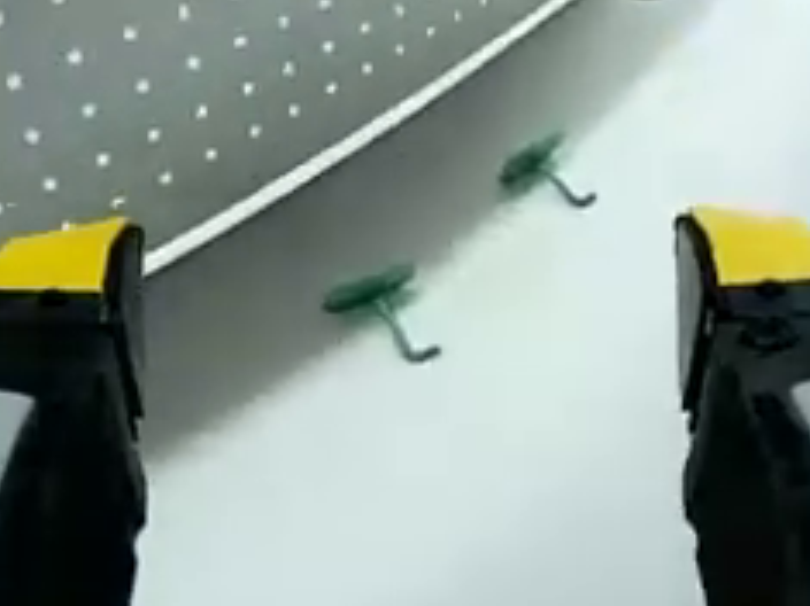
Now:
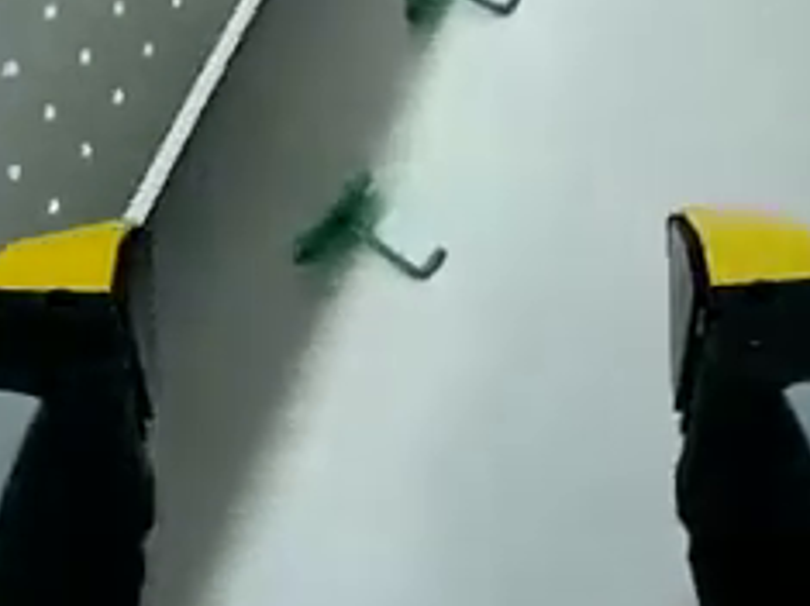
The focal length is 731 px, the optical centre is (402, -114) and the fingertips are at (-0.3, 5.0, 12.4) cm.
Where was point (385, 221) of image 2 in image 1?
[408, 309]
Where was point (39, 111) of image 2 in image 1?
[146, 131]
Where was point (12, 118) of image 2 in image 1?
[122, 124]
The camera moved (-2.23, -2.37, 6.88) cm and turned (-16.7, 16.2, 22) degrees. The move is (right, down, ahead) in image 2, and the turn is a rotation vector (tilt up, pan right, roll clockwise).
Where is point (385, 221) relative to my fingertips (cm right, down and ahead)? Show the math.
In image 1: (408, 309)
Lens distortion: too large to triangulate
Depth by eye ≈ 25.3 cm
Right of the camera ≈ -0.6 cm
Down from the camera ≈ 12.5 cm
Offset = (right, down, depth) - fingertips = (-0.6, 12.5, 25.3) - (-0.3, 5.0, 12.4) = (-0.3, 7.5, 12.9) cm
Between the fingers? no
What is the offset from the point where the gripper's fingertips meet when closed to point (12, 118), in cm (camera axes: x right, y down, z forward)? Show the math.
In image 1: (122, 124)
Lens distortion: too large to triangulate
Depth by eye ≈ 20.7 cm
Right of the camera ≈ -12.8 cm
Down from the camera ≈ 7.7 cm
Offset = (right, down, depth) - fingertips = (-12.8, 7.7, 20.7) - (-0.3, 5.0, 12.4) = (-12.5, 2.7, 8.3) cm
Between the fingers? no
